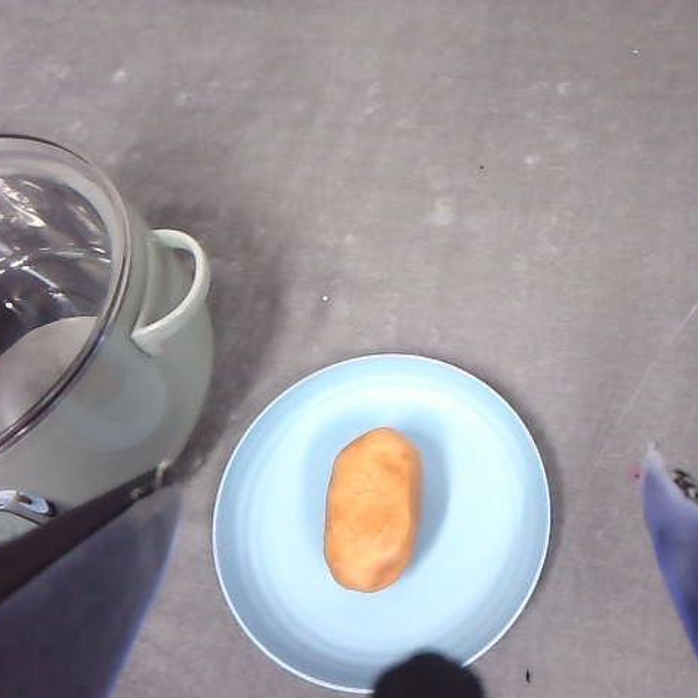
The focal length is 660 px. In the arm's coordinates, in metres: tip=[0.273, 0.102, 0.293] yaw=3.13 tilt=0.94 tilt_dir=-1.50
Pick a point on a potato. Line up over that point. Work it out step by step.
Potato: at (373, 507)
Spot straight below the gripper: (461, 667)
Gap right in the picture ≈ -0.044 m
Gap up in the picture ≈ 0.070 m
Picture right, in the arm's axes = (cos(yaw), sin(yaw)) = (cos(3.13), sin(3.13)) = (-1.000, 0.012)
Picture up, in the arm's axes = (-sin(yaw), cos(yaw)) = (-0.012, -1.000)
Move = gap right * picture right + gap up * picture up = -0.044 * (-1.000, 0.012) + 0.070 * (-0.012, -1.000) = (0.043, -0.071) m
New position = tip + move = (0.273, 0.102) + (0.043, -0.071) = (0.316, 0.031) m
Length of the move = sqrt(0.043^2 + (-0.071)^2) = 0.083 m
Lined up before the move (within 0.02 m)? 0.083 >= 0.02, so no
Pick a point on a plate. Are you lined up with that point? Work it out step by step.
Plate: at (494, 502)
Spot straight below the gripper: (461, 667)
Gap right in the picture ≈ 0.023 m
Gap up in the picture ≈ 0.091 m
Picture right, in the arm's axes = (cos(yaw), sin(yaw)) = (cos(3.13), sin(3.13)) = (-1.000, 0.012)
Picture up, in the arm's axes = (-sin(yaw), cos(yaw)) = (-0.012, -1.000)
Move = gap right * picture right + gap up * picture up = 0.023 * (-1.000, 0.012) + 0.091 * (-0.012, -1.000) = (-0.024, -0.091) m
New position = tip + move = (0.273, 0.102) + (-0.024, -0.091) = (0.249, 0.011) m
Length of the move = sqrt((-0.024)^2 + (-0.091)^2) = 0.094 m
Lined up (within 0.02 m)? 0.094 >= 0.02, so no
